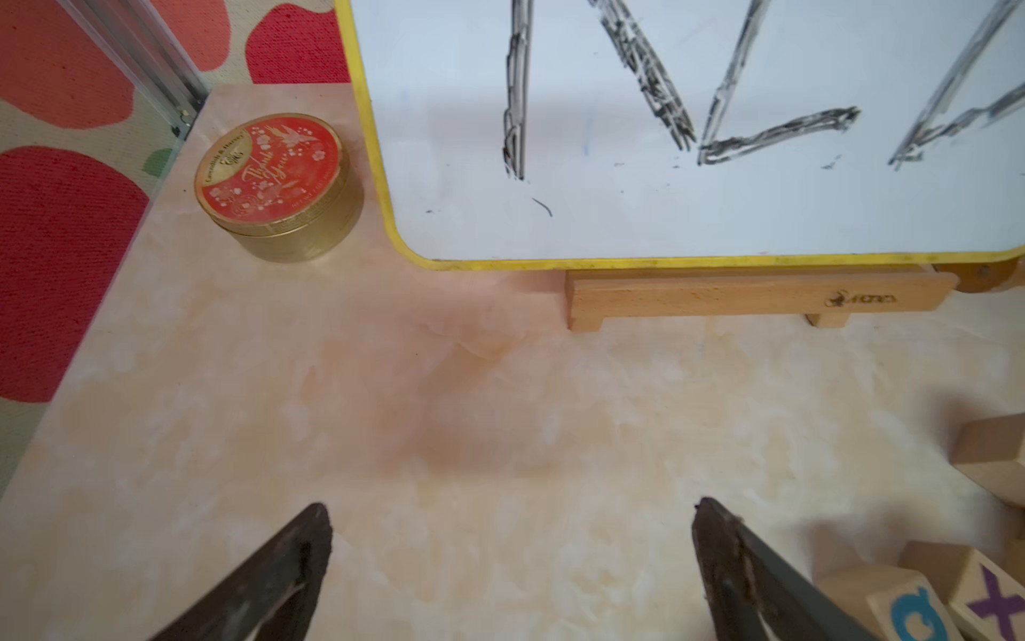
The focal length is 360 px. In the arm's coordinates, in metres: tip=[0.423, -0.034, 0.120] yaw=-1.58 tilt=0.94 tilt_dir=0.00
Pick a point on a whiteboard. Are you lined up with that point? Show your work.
Whiteboard: at (665, 210)
Going straight down, the gripper lands at: (508, 515)
Gap right in the image ≈ 0.078 m
Gap up in the image ≈ 0.125 m
Image right, in the arm's axes = (cos(yaw), sin(yaw)) = (cos(-1.58), sin(-1.58)) = (-0.009, -1.000)
Image up, in the arm's axes = (-sin(yaw), cos(yaw)) = (1.000, -0.009)
Move = gap right × image right + gap up × image up = 0.078 × (-0.009, -1.000) + 0.125 × (1.000, -0.009) = (0.124, -0.079) m
Target = tip + move = (0.423, -0.034) + (0.124, -0.079) = (0.547, -0.113) m
Length of the move = √(0.124² + (-0.079)²) = 0.147 m
Lined up (within 0.02 m)? 0.147 ≥ 0.02, so no
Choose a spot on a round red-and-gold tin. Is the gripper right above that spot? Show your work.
Round red-and-gold tin: at (275, 184)
Going straight down, the gripper lands at: (508, 515)
Gap right in the image ≈ -0.154 m
Gap up in the image ≈ 0.183 m
Image right, in the arm's axes = (cos(yaw), sin(yaw)) = (cos(-1.58), sin(-1.58)) = (-0.009, -1.000)
Image up, in the arm's axes = (-sin(yaw), cos(yaw)) = (1.000, -0.009)
Move = gap right × image right + gap up × image up = -0.154 × (-0.009, -1.000) + 0.183 × (1.000, -0.009) = (0.184, 0.152) m
Target = tip + move = (0.423, -0.034) + (0.184, 0.152) = (0.607, 0.118) m
Length of the move = √(0.184² + 0.152²) = 0.239 m
Lined up (within 0.02 m)? 0.239 ≥ 0.02, so no
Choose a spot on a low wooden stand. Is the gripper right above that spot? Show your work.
Low wooden stand: at (759, 296)
Going straight down, the gripper lands at: (508, 515)
Gap right in the image ≈ 0.127 m
Gap up in the image ≈ 0.092 m
Image right, in the arm's axes = (cos(yaw), sin(yaw)) = (cos(-1.58), sin(-1.58)) = (-0.009, -1.000)
Image up, in the arm's axes = (-sin(yaw), cos(yaw)) = (1.000, -0.009)
Move = gap right × image right + gap up × image up = 0.127 × (-0.009, -1.000) + 0.092 × (1.000, -0.009) = (0.091, -0.128) m
Target = tip + move = (0.423, -0.034) + (0.091, -0.128) = (0.514, -0.162) m
Length of the move = √(0.091² + (-0.128)²) = 0.157 m
Lined up (within 0.02 m)? 0.157 ≥ 0.02, so no
